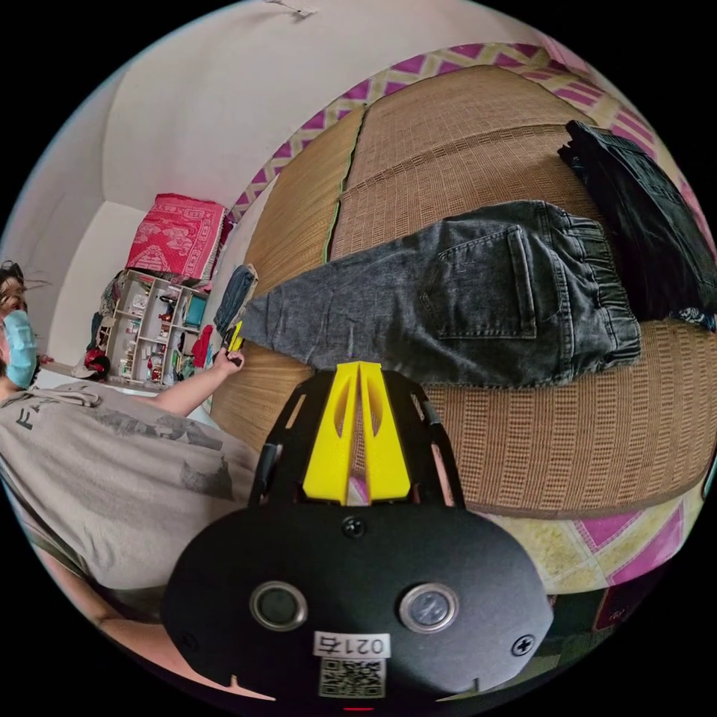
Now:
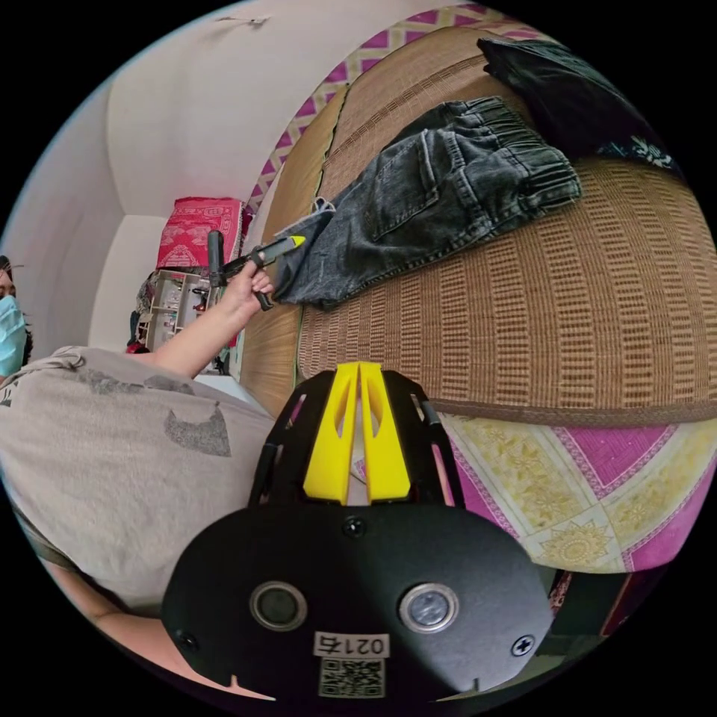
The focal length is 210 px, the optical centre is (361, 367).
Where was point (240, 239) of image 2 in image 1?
[217, 248]
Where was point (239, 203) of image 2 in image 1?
[222, 209]
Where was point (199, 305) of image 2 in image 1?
[165, 314]
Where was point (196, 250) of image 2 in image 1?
[169, 254]
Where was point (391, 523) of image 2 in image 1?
on the gripper
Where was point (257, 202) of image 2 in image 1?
[241, 210]
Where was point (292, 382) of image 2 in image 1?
hidden
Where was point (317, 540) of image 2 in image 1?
on the gripper
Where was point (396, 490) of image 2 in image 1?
on the gripper
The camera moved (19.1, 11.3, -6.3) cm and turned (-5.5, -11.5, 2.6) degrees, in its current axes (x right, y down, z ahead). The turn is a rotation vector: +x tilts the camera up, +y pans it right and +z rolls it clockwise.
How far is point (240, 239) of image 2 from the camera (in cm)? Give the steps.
Match in image 1: (217, 248)
Lens distortion: too large to triangulate
Estimated depth ≈ 219.9 cm
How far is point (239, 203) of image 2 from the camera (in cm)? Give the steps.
Match in image 1: (222, 209)
Lens distortion: too large to triangulate
Estimated depth ≈ 197.6 cm
